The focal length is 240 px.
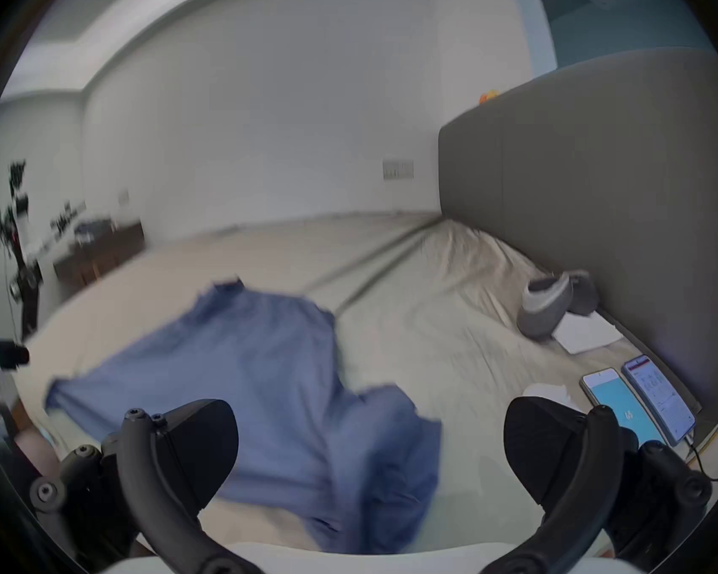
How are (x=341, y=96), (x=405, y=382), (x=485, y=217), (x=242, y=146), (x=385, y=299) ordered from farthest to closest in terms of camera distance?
1. (x=242, y=146)
2. (x=341, y=96)
3. (x=485, y=217)
4. (x=385, y=299)
5. (x=405, y=382)

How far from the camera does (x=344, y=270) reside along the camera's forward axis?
595mm

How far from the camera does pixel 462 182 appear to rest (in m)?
0.905

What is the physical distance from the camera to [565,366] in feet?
0.754

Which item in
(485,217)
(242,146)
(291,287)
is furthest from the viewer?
(242,146)

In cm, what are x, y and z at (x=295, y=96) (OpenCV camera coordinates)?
(-38.0, -108.6, 106.6)

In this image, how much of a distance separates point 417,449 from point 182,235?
1.891 meters

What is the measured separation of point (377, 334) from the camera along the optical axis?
35.6cm

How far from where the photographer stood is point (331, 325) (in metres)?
0.371

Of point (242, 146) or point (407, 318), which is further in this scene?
point (242, 146)

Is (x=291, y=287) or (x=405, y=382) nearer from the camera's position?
(x=405, y=382)

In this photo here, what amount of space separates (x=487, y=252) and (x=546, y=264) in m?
0.198

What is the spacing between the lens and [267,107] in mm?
1086

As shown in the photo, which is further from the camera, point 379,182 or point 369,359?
point 379,182

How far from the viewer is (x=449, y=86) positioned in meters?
0.980

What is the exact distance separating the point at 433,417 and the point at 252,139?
1564 millimetres

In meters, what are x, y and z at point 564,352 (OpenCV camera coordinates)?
(0.291, 0.094, 0.249)

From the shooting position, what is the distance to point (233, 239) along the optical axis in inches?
44.69

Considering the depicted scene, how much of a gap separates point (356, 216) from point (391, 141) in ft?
1.601

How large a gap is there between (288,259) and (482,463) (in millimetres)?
703

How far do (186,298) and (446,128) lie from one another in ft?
4.138

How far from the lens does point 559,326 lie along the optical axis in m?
0.287

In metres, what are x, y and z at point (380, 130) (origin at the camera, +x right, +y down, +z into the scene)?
(0.112, -0.880, 1.163)
